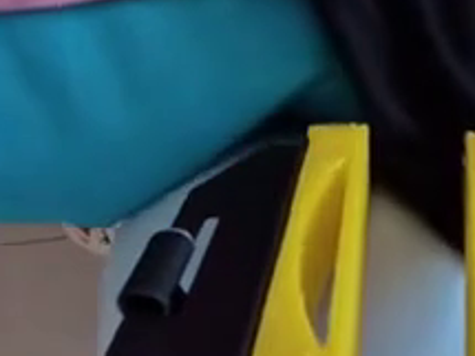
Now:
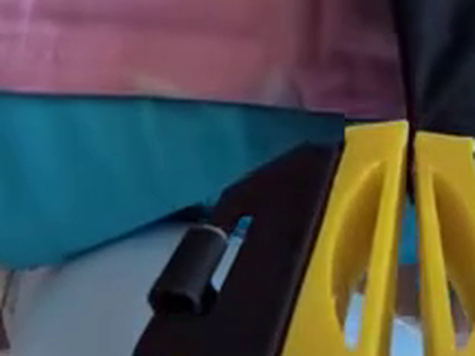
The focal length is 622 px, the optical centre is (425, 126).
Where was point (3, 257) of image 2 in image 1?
[69, 203]
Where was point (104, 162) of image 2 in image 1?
[171, 73]
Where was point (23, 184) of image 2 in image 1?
[74, 116]
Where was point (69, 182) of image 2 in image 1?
[131, 104]
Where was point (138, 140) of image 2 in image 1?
[209, 39]
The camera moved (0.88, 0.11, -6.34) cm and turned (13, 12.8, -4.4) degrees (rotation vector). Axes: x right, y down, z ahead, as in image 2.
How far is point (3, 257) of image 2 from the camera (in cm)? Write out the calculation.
Same point in image 1: (69, 203)
Lens distortion: too large to triangulate
Estimated depth ~ 21.2 cm
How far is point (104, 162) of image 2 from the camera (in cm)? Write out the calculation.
Same point in image 1: (171, 73)
Lens distortion: too large to triangulate
Estimated depth ~ 21.7 cm
